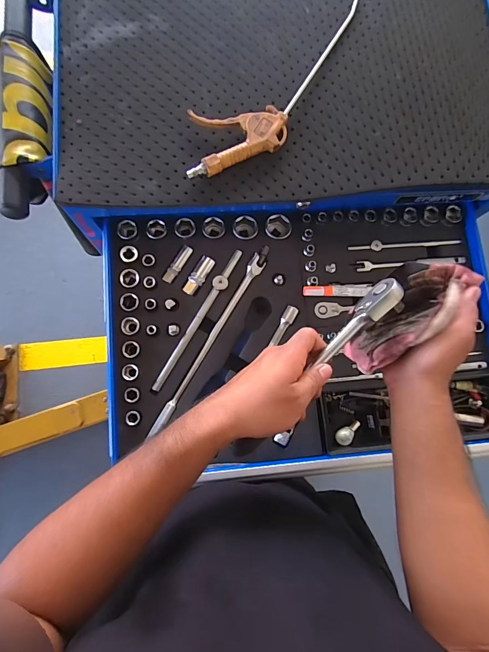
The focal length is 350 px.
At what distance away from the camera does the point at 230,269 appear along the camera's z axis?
1.807ft

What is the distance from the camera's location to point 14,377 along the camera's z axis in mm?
1340

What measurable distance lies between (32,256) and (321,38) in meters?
1.345

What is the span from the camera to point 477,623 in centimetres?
29.4

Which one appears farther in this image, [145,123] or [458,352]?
[145,123]

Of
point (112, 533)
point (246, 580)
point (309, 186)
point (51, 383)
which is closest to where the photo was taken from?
point (246, 580)

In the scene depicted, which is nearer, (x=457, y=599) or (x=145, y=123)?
(x=457, y=599)

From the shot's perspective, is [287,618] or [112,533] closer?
[287,618]

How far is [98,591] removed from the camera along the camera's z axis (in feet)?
0.953

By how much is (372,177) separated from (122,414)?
47.9 cm

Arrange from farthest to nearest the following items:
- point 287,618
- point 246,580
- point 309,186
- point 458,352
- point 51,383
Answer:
point 51,383 → point 309,186 → point 458,352 → point 246,580 → point 287,618

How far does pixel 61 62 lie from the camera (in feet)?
1.672

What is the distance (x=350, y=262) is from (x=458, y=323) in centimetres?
23.8

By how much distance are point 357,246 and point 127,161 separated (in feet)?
1.223

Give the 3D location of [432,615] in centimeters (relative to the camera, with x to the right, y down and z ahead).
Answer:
(16.6, 25.6, 31.4)

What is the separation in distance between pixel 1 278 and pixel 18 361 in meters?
0.357

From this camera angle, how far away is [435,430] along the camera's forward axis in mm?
356

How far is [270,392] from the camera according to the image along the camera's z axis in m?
0.317

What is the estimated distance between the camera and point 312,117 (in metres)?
0.517

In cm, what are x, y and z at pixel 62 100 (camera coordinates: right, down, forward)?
(-25.8, -31.9, 49.7)

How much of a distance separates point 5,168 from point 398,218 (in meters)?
0.605

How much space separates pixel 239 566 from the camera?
28.1 cm

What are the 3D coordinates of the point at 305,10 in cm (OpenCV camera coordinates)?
(9.5, -49.3, 55.5)
